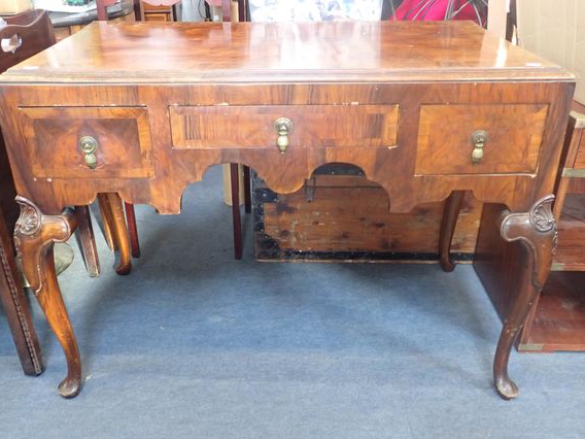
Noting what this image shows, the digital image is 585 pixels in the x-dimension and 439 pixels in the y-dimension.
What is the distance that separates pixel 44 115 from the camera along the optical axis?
94cm

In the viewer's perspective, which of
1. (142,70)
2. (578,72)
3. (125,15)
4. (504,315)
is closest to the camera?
(142,70)

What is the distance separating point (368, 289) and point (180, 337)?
0.56m

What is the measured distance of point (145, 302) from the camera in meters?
1.57

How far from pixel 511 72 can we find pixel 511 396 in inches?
28.3

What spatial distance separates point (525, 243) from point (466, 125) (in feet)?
0.96

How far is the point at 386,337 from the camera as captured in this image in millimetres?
1435

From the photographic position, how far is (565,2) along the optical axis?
1.20 m

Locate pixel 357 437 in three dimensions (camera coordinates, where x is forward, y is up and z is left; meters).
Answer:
(1.15, -0.45, -0.14)

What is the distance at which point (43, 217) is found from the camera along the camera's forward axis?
1.04 m

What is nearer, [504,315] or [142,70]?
[142,70]

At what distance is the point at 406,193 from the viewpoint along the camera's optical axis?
1027 millimetres

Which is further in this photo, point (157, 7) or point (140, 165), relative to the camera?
point (157, 7)

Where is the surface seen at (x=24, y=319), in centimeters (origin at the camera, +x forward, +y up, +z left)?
(124, -23, 60)

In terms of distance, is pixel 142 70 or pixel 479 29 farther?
pixel 479 29

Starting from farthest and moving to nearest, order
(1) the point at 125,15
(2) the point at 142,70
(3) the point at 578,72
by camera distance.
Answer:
(1) the point at 125,15 → (3) the point at 578,72 → (2) the point at 142,70

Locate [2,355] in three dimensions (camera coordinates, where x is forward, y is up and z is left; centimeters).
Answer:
(137, -34, 72)

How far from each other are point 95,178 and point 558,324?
1.18 m

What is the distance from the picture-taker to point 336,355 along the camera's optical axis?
1375mm

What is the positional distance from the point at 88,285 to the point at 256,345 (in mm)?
580

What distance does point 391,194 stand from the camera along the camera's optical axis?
1026 millimetres

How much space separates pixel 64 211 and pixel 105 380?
1.51 ft

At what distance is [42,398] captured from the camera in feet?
4.08
